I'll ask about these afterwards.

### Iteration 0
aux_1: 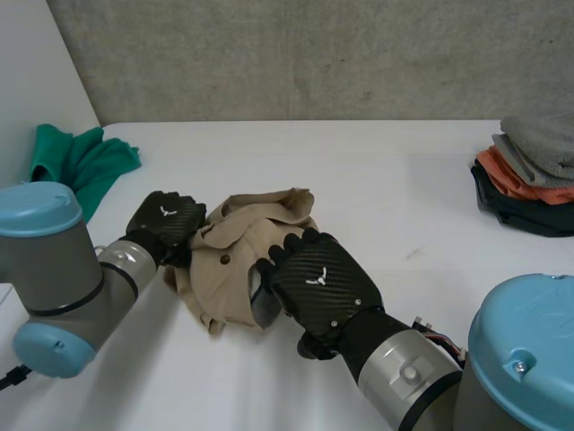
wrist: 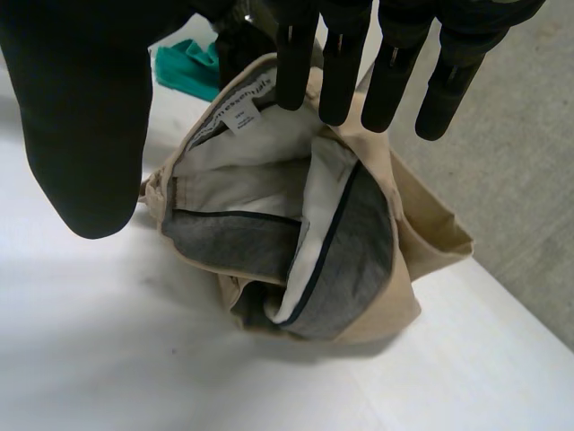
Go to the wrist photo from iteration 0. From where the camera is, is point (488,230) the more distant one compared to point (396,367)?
Yes.

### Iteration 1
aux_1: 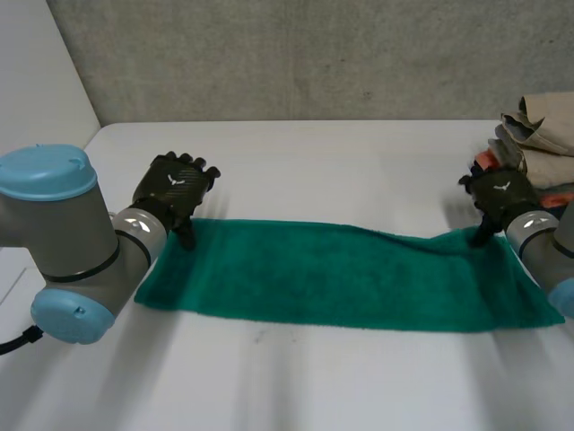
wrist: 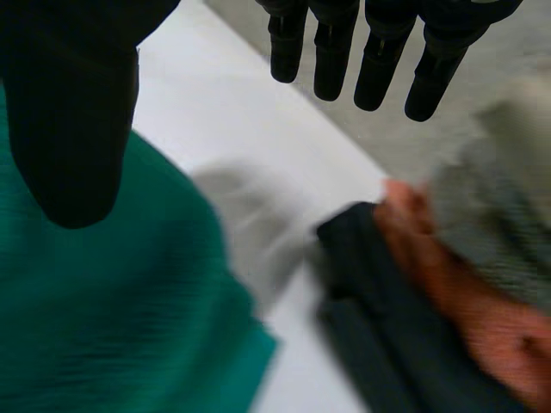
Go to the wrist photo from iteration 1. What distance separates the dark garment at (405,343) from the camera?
6.1 inches from the camera.
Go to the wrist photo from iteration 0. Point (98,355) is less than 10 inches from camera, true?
Yes.
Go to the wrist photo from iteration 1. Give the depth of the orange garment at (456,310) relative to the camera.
Its depth is about 6.2 inches.
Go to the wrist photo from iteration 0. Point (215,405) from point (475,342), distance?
14.1 inches
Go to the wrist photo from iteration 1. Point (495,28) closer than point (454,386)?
No.
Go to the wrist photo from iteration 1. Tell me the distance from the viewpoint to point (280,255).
Roughly 8.3 inches from the viewpoint.
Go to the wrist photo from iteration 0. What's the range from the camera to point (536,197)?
It's 25.7 inches away.
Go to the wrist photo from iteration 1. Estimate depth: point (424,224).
Depth: 6.9 inches.
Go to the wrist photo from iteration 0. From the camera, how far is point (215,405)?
Depth: 8.1 inches.
